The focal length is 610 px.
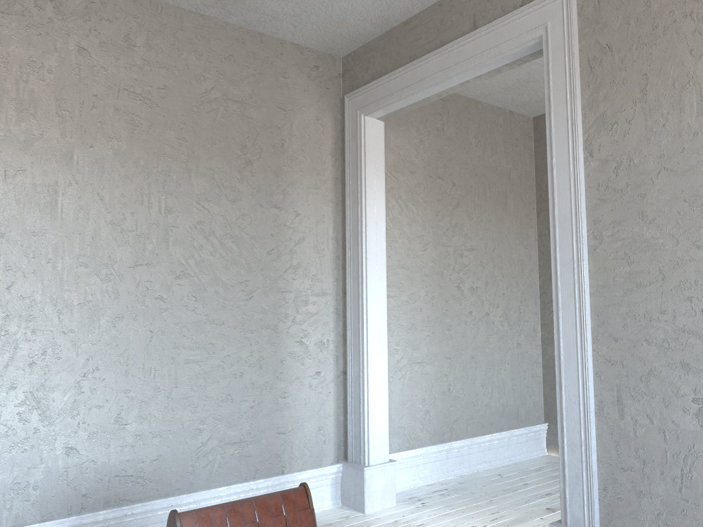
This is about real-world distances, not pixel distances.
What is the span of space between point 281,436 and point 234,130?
2.07 meters

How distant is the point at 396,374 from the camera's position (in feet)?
15.6

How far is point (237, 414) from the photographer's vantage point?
389 centimetres

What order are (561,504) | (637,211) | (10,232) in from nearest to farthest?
(637,211), (561,504), (10,232)

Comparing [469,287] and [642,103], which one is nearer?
[642,103]

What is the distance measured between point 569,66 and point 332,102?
2.02 meters

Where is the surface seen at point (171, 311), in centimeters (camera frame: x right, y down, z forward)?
(-125, 29, 368)

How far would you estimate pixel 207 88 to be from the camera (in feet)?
12.9

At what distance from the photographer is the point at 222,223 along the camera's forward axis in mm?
3932

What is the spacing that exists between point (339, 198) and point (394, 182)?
57 cm

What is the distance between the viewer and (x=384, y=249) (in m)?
4.39

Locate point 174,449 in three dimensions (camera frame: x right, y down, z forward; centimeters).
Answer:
(-121, 111, 363)

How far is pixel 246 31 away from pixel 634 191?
110 inches

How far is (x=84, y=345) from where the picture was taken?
132 inches

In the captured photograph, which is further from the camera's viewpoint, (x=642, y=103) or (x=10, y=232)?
(x=10, y=232)

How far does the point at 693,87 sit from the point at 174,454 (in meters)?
3.34

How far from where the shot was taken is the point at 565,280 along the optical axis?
9.81 ft

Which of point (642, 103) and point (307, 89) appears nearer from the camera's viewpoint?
point (642, 103)

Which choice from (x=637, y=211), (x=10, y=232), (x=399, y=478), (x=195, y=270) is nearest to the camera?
(x=637, y=211)

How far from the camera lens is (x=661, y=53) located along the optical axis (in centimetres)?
269

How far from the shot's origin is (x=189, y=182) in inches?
150

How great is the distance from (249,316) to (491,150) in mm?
2891

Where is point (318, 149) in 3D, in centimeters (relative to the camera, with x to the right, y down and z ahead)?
(-43, -84, 445)
